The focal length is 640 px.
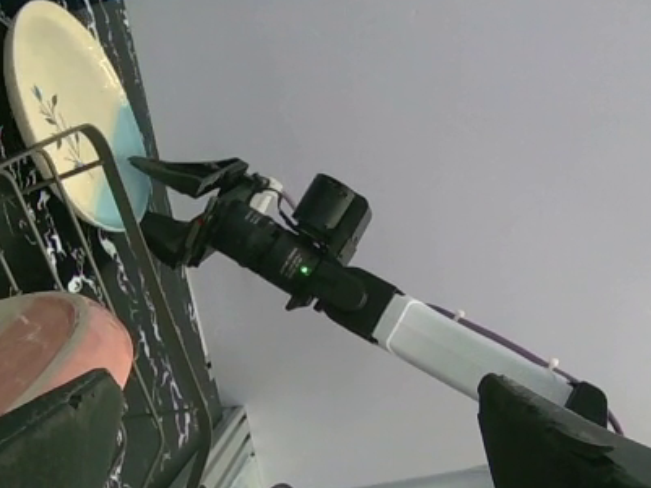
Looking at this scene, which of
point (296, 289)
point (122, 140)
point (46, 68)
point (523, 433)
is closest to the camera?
point (523, 433)

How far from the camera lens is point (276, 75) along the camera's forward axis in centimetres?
83.6

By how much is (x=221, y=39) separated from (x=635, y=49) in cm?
50.5

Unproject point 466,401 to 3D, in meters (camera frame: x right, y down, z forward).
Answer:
(0.192, 0.215, 0.852)

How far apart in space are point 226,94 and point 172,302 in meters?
0.29

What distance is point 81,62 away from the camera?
615 mm

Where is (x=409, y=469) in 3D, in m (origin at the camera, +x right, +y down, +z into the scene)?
(0.120, 0.321, 0.878)

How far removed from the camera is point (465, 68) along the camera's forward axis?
804 millimetres

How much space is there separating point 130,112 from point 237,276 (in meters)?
0.28

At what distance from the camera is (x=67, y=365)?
0.17 metres

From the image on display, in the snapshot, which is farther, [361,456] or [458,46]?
[361,456]

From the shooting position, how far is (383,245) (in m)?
0.84

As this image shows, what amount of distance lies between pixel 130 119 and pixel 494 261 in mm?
477

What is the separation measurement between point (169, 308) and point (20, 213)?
25.8 centimetres

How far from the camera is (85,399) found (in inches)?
4.82

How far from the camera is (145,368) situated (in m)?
0.63

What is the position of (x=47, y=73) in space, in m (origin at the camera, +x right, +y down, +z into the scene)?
(-0.239, -0.146, 0.547)

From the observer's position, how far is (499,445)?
0.13 m

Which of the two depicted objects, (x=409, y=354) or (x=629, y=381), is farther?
(x=629, y=381)

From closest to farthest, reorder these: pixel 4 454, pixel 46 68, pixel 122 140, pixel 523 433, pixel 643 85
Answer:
pixel 4 454, pixel 523 433, pixel 46 68, pixel 122 140, pixel 643 85

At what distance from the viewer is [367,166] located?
0.83 meters

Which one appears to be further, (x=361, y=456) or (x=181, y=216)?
(x=361, y=456)

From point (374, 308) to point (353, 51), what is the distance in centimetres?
38.1
